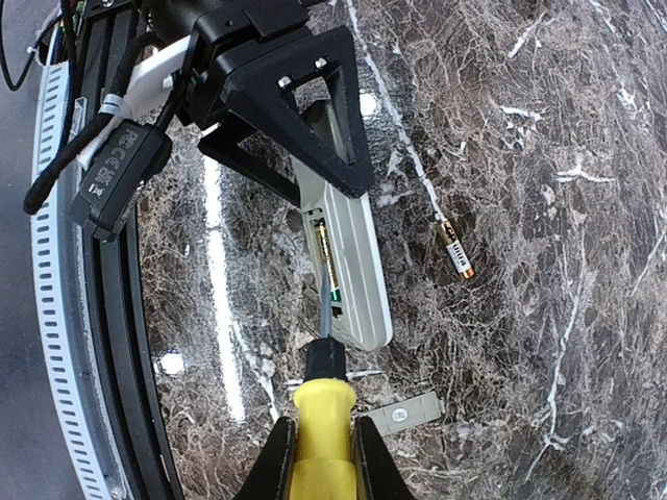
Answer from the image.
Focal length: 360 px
The camera depth at the spot at [451, 141] is 24.9 centimeters.
From the viewpoint of this photo, the spot at [196, 120] is 17.0 centimeters away.
Of the pair the spot at [431, 274] and the spot at [229, 52], the one farther out is the spot at [431, 274].
Along the camera's viewing axis, the spot at [293, 390] is 25.2 centimeters out.
The spot at [229, 52] and the spot at [339, 391] sit about 12.4 centimeters from each other.
